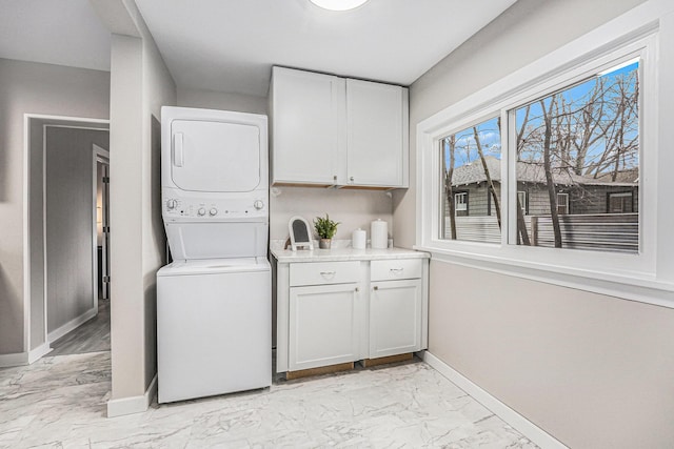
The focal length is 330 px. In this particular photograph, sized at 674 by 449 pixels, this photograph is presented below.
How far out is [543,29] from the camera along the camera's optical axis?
1627 mm

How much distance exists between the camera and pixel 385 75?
2.65m

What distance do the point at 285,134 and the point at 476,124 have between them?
1357 mm

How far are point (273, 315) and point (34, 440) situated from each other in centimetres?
159

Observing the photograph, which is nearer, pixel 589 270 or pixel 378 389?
pixel 589 270

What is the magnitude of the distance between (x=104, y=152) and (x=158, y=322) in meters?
3.11

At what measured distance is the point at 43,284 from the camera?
2.81 m

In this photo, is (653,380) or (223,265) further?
(223,265)

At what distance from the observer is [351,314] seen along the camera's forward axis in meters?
2.41

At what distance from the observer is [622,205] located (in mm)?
1395

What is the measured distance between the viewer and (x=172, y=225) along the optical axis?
2184 millimetres

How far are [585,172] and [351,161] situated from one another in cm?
157

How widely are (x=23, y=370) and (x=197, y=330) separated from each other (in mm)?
1633

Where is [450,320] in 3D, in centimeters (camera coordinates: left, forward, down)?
(-80, 236, 68)

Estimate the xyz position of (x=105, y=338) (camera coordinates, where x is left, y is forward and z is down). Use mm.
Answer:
(2210, 3182, 1088)

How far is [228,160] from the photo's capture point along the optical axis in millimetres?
2250

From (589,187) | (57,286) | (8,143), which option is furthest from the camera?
(57,286)

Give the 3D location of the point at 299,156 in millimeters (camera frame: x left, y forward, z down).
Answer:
(288, 2564, -528)

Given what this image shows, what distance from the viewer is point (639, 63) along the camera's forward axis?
1.30 m

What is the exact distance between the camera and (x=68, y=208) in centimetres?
343

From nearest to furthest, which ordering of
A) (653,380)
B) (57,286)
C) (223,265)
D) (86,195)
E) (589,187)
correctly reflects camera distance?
1. (653,380)
2. (589,187)
3. (223,265)
4. (57,286)
5. (86,195)

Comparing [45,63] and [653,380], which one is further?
[45,63]

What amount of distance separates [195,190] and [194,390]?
4.07ft
